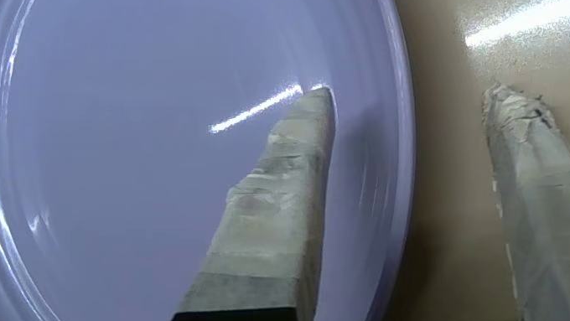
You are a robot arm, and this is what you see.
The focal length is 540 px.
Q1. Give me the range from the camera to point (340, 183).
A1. Around 15.0 cm.

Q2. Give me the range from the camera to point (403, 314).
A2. Around 14.4 cm.

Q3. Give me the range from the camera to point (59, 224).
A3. Around 20.8 cm.

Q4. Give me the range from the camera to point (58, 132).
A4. Around 20.8 cm.

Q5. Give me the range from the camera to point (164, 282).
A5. Around 18.5 cm.

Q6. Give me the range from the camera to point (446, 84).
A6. Around 13.5 cm.

